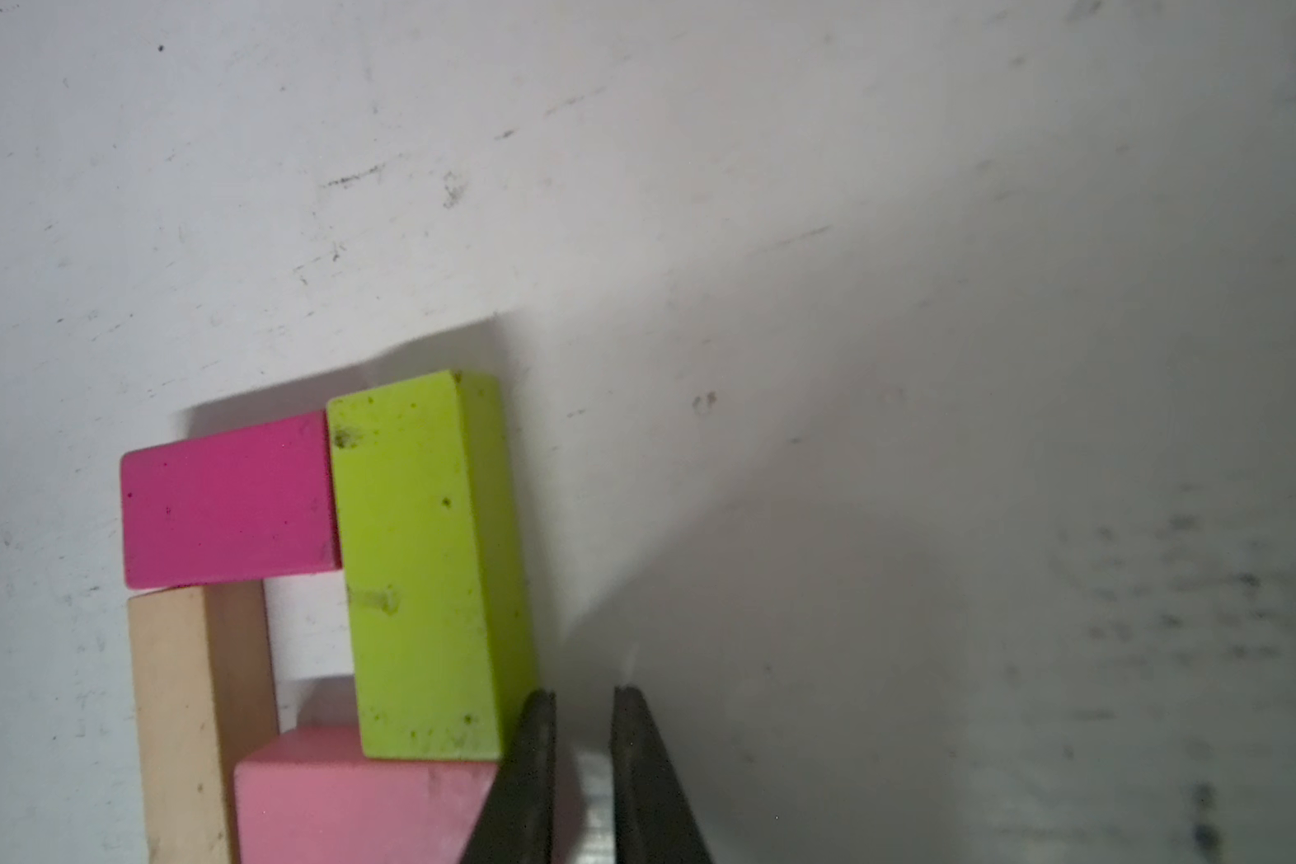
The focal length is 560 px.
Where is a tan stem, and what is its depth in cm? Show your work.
Location: (180, 727)
Edges: (140, 751), (271, 740)
Size in pixels = √((271 − 140)² + (751 − 740)²) = 131 px
True size ≈ 2.8 cm
Distance from the camera = focal length × true size ÷ size in pixels = 560 × 2.8 ÷ 131 = 12.0 cm
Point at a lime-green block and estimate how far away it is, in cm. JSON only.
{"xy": [428, 565], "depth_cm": 9.6}
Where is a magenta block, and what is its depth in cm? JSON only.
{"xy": [232, 502], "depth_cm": 11.3}
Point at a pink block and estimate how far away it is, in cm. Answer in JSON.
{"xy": [350, 823], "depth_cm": 10.0}
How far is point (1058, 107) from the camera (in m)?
0.080
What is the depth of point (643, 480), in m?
0.099
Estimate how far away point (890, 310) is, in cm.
8.6
